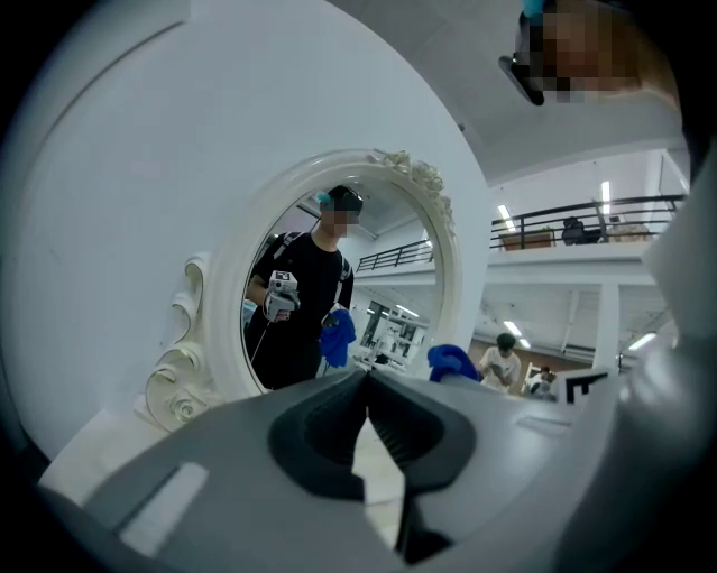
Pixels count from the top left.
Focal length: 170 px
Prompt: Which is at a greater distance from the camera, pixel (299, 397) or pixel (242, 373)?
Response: Pixel (242, 373)

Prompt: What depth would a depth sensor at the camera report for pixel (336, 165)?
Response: 0.27 m

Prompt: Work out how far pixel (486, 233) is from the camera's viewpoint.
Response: 0.64 m

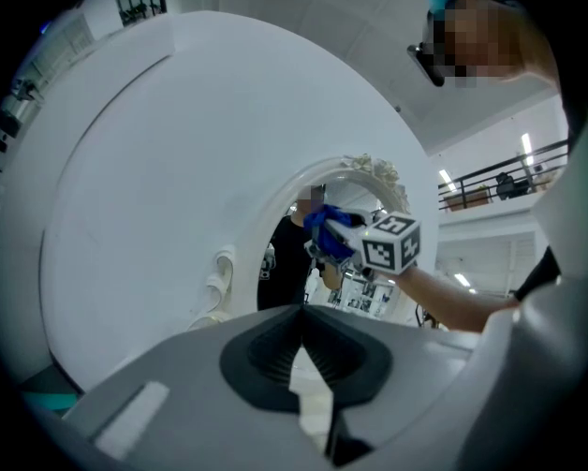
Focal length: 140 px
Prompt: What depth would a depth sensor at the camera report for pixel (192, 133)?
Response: 0.26 m

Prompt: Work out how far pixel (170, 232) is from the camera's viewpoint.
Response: 0.24 m

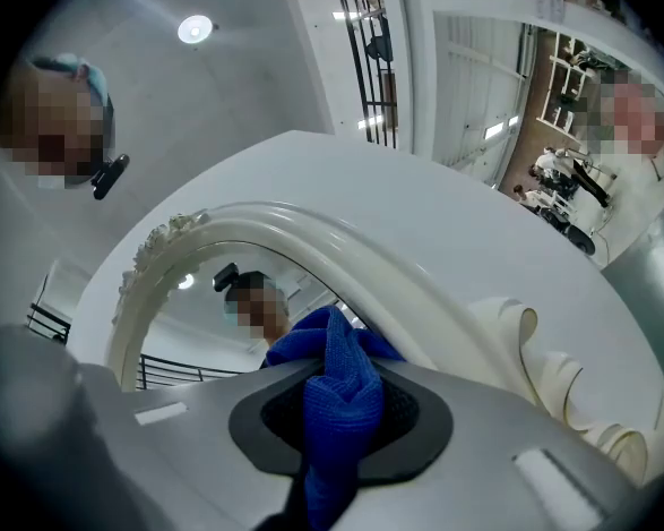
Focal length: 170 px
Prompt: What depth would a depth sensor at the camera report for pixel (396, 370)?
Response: 0.08 m

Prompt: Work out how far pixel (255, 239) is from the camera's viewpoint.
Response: 0.19 m

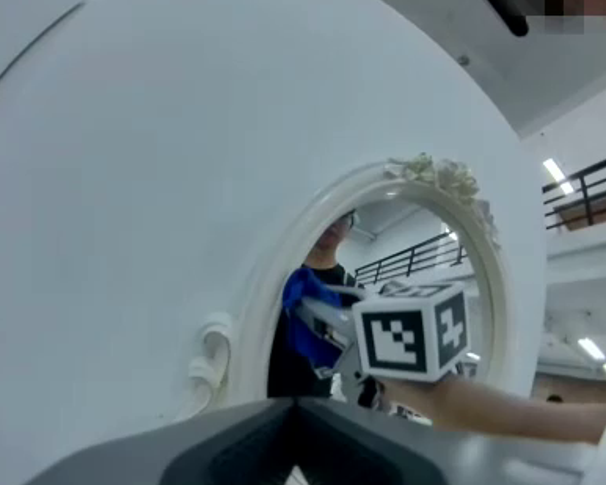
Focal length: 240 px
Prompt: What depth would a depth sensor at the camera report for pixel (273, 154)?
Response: 0.36 m

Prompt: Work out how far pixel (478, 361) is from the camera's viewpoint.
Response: 0.41 m

